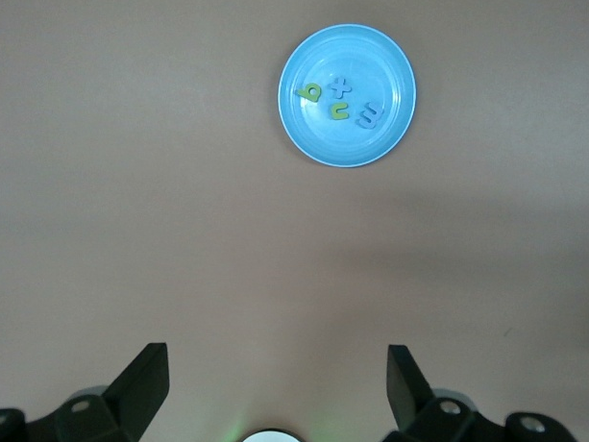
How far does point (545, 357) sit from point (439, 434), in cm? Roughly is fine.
70 centimeters
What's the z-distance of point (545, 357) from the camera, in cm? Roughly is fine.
63 centimeters
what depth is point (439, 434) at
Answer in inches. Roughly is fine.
4 inches
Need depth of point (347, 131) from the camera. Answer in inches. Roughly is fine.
22 inches
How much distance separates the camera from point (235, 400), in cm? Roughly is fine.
68 centimeters
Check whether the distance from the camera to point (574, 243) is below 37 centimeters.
no
